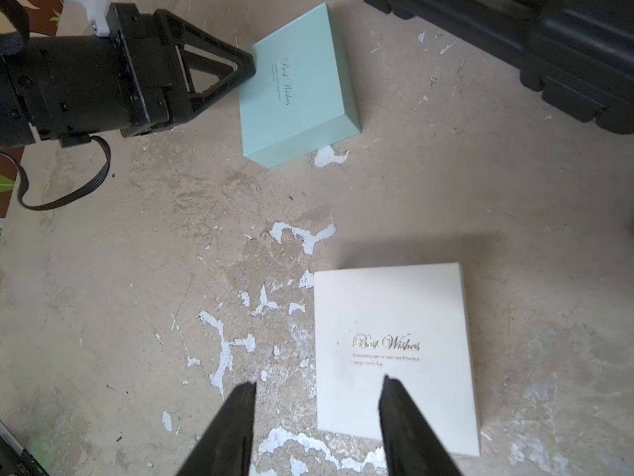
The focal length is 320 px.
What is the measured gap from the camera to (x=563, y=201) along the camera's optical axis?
0.194 m

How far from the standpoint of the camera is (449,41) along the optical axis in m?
0.233

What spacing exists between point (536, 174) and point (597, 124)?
0.123 feet

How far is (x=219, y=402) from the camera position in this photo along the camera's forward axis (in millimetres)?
290

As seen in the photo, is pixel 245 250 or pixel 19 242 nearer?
pixel 245 250

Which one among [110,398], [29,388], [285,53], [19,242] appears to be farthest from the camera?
[19,242]

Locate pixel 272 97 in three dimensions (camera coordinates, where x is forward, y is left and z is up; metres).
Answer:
(0.256, 0.036, 0.106)

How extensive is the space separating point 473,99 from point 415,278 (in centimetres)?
12.7

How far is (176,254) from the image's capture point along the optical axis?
33.4cm

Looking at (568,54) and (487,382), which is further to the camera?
(487,382)

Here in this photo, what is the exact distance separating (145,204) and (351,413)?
0.997 feet

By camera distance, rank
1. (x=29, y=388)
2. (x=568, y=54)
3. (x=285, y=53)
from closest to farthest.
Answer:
(x=568, y=54), (x=285, y=53), (x=29, y=388)

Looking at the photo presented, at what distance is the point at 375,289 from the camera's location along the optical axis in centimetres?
20.2

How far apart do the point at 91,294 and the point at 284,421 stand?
0.288 m

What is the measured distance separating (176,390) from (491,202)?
31.0cm

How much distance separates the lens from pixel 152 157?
37.0cm

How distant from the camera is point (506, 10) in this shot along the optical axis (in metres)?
0.214

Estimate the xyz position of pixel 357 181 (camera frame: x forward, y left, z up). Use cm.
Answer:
(25.4, -3.2, 4.2)

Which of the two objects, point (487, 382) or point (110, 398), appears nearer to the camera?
point (487, 382)

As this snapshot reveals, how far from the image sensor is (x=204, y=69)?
0.276 metres

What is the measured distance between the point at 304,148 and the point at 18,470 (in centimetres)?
49.3

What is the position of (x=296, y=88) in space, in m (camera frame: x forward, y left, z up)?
(0.246, 0.016, 0.109)

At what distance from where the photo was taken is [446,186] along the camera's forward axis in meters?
0.224
